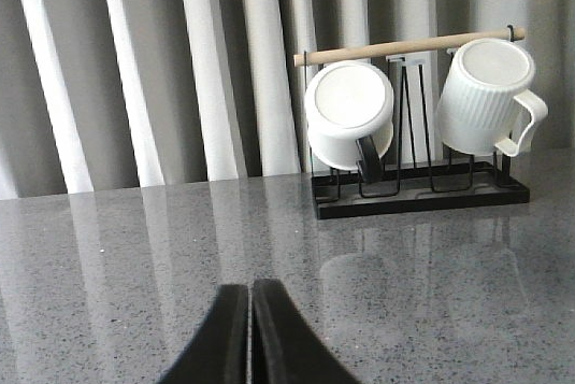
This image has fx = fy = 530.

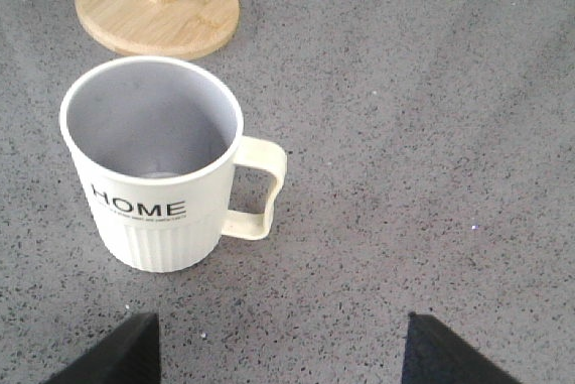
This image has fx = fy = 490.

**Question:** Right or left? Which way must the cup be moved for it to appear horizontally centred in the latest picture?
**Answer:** right

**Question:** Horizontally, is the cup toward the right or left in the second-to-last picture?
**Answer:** right

